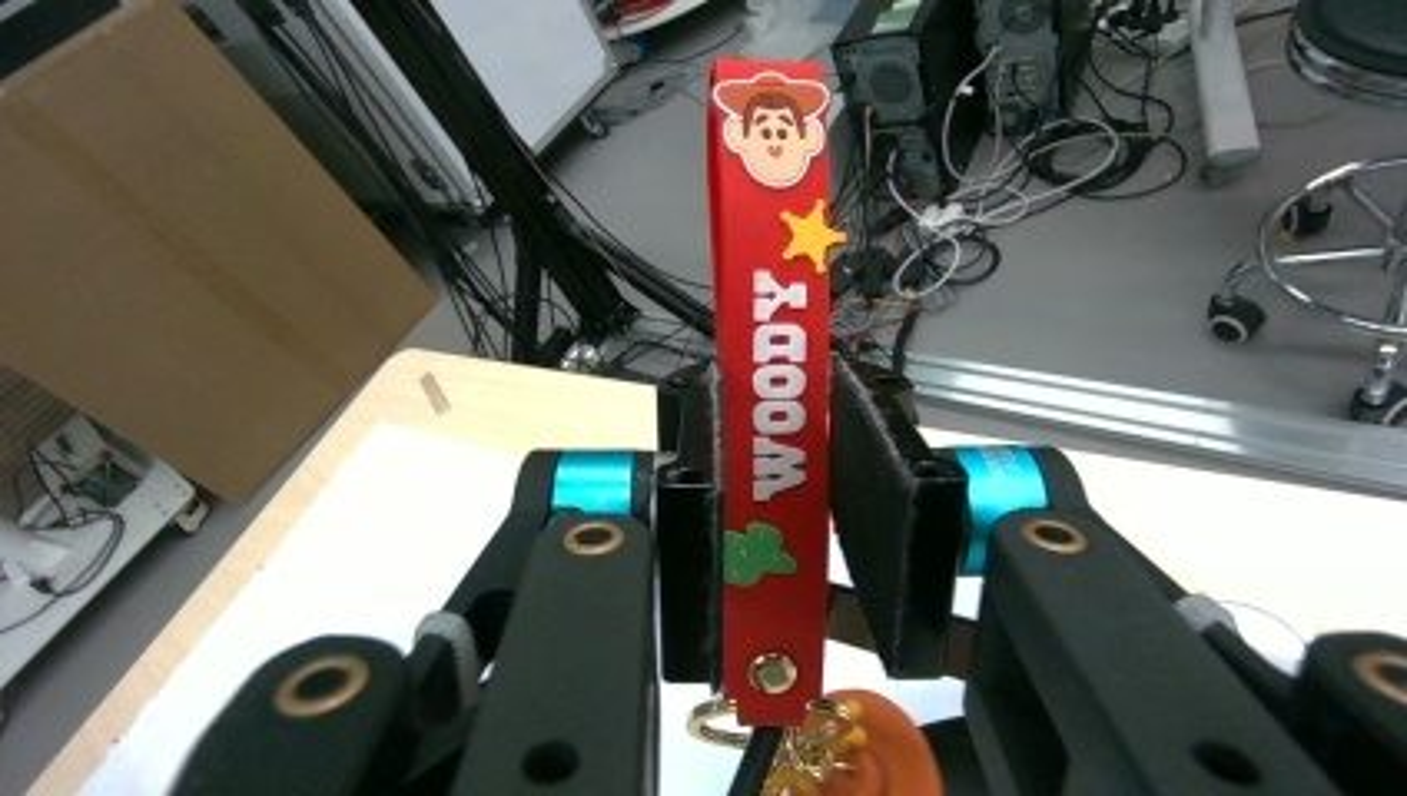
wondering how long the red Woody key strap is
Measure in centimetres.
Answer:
9 centimetres
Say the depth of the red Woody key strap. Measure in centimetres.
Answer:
9 centimetres
